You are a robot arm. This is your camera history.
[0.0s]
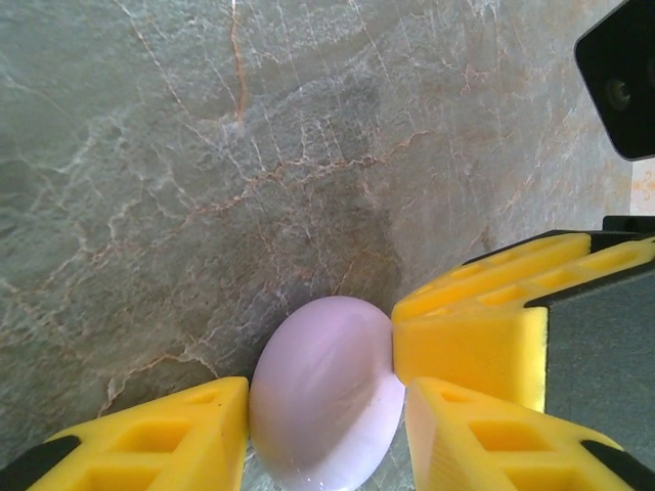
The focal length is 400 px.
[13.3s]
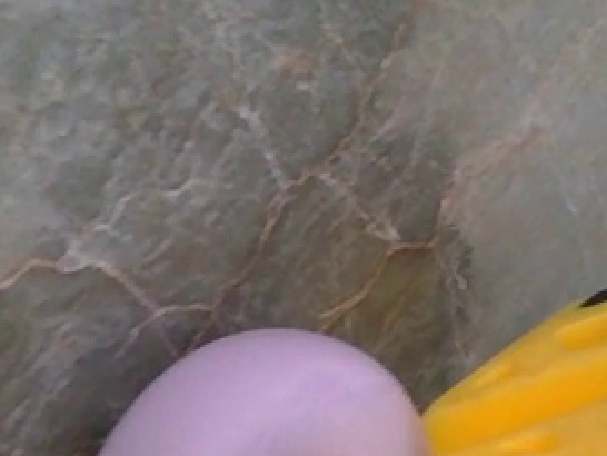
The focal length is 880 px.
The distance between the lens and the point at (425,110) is 12.5 cm.
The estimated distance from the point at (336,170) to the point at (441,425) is 3.6 cm.
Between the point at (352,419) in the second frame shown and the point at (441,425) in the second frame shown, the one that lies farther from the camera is the point at (441,425) in the second frame shown.
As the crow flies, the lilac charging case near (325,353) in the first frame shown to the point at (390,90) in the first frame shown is 8.4 cm.
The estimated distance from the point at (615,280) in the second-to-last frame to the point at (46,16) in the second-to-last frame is 11.1 cm.
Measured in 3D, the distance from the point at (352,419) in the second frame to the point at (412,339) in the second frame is 3.8 cm.
